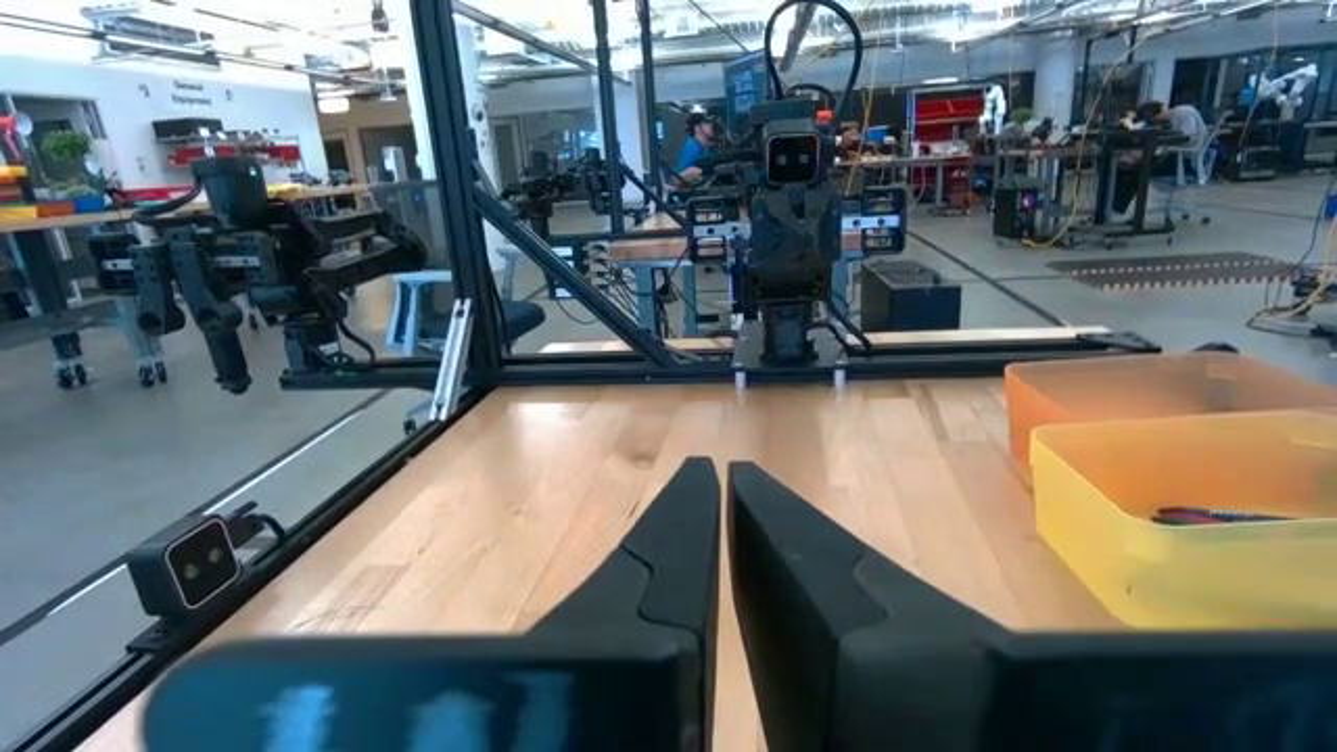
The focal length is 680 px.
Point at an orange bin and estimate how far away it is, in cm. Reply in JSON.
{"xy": [1139, 387], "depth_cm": 54.0}
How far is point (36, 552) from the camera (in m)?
2.022
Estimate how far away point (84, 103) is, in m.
4.022
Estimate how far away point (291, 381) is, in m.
0.828
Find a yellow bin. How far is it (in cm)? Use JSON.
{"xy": [1191, 531], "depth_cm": 32.0}
